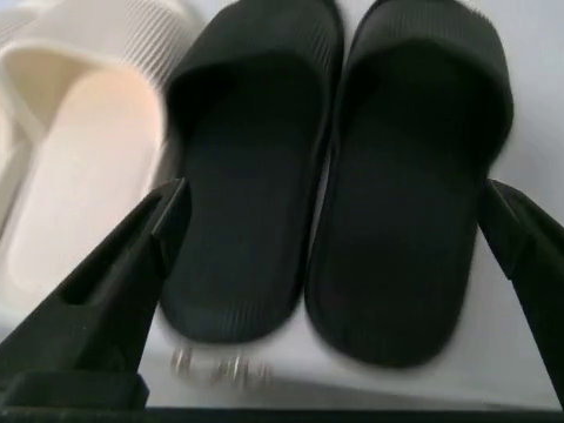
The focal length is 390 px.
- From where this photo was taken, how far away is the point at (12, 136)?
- about 10.9 in
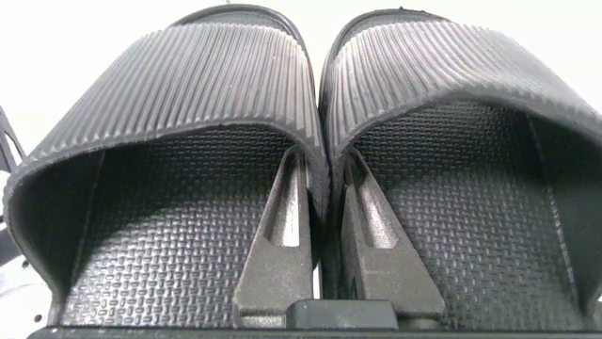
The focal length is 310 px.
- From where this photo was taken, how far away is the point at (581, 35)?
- about 13.0 in
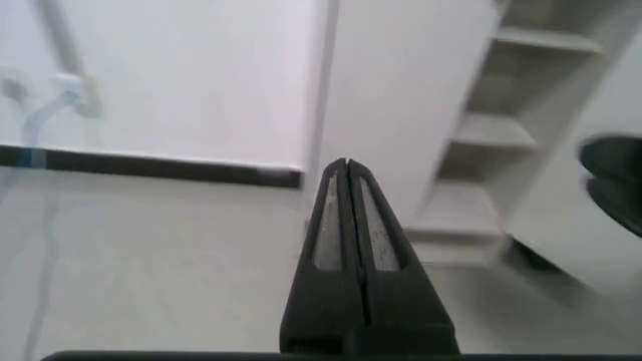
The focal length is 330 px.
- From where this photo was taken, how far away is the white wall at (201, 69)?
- about 25.3 in
